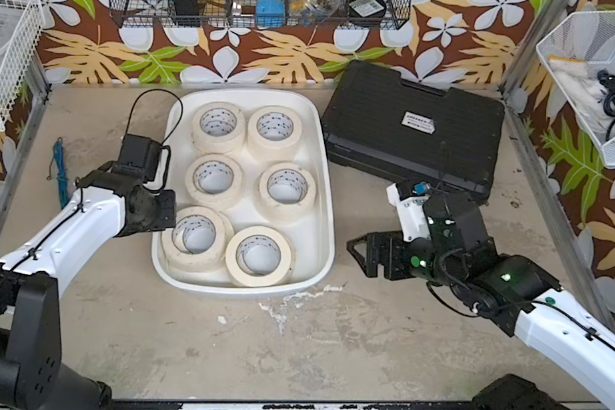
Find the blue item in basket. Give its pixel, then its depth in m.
(271, 13), 0.969 m
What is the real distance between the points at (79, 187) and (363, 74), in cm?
76.7
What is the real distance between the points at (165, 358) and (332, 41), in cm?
77.5
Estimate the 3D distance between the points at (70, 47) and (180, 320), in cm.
70.4
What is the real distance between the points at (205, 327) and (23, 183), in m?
0.518
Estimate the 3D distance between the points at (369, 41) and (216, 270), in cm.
64.7
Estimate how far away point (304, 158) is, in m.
1.087
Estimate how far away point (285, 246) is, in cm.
87.7
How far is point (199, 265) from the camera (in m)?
0.865
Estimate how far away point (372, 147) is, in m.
1.021
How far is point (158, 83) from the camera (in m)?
1.277
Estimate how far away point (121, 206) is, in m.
0.620
